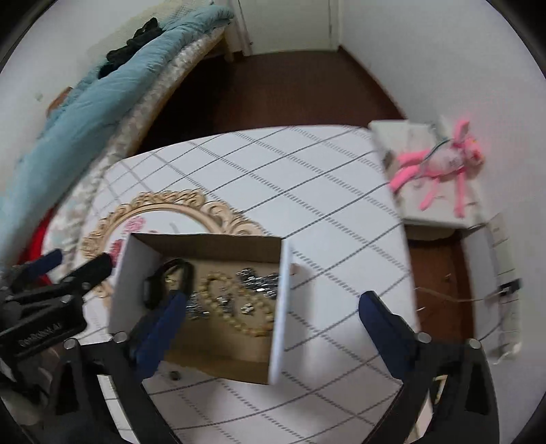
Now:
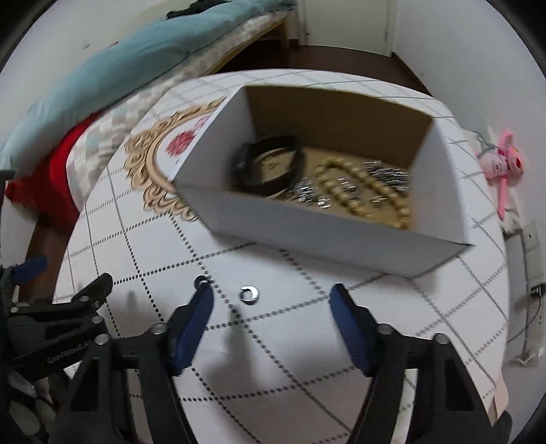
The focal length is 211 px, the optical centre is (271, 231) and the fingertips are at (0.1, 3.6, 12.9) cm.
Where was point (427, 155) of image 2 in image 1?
[282, 267]
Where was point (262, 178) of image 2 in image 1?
[166, 295]
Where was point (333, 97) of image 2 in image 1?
[201, 236]
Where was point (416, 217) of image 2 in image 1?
[275, 324]
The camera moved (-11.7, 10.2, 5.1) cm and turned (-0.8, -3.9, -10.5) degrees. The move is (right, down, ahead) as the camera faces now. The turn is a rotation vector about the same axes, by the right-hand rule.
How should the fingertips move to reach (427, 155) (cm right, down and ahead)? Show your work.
Same point in image 1: (282, 267)
Lens distortion: too large to triangulate
Estimated depth ≈ 13.6 cm
Right of the camera ≈ 13.5 cm
Down from the camera ≈ -6.6 cm
Offset = (right, down, depth) - fingertips = (13.5, -6.6, 13.6) - (0.1, 3.6, 12.9) = (13.4, -10.2, 0.7) cm
Would the fingertips close on that exact spot? no
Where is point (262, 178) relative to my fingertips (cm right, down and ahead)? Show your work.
Same point in image 1: (166, 295)
Lens distortion: too large to triangulate
Estimated depth ≈ 19.0 cm
Right of the camera = (x - centre x) * depth / focal length = (262 - 271) * 19.0 / 211 = -0.8 cm
Down from the camera = (y - centre y) * depth / focal length = (178 - 231) * 19.0 / 211 = -4.8 cm
Offset = (right, down, depth) - fingertips = (-0.8, -4.8, 19.0) - (0.1, 3.6, 12.9) = (-0.9, -8.4, 6.1) cm
Would the fingertips close on that exact spot? no
